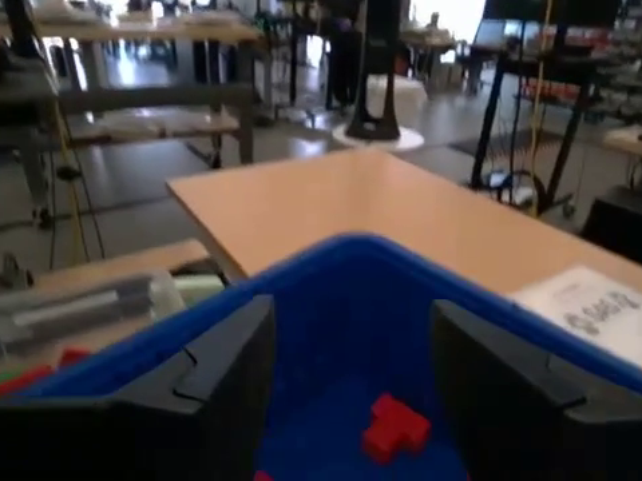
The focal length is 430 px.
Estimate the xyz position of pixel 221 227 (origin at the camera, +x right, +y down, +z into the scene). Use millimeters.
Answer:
(-223, -28, 958)

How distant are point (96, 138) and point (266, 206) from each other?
165.6cm

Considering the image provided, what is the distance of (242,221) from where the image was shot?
3.248 ft

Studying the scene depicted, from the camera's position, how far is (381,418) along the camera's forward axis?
47.0 cm

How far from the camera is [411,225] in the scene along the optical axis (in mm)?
1024

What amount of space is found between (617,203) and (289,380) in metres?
1.617

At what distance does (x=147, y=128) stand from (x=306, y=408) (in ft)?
7.372

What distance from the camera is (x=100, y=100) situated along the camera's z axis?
7.130 feet

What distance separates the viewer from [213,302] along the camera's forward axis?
36.8 centimetres

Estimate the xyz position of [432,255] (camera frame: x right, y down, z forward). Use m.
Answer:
(0.232, 0.032, 0.903)

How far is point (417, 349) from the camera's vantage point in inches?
17.59

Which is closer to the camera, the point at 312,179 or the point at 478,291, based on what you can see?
the point at 478,291

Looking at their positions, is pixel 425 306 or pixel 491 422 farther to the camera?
pixel 425 306

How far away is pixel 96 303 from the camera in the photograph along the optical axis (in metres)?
0.540

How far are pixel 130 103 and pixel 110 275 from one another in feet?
6.047

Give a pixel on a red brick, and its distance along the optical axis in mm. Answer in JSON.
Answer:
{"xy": [393, 426], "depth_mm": 463}

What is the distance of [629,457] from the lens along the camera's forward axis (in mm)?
47

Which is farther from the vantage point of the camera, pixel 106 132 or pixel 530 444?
pixel 106 132
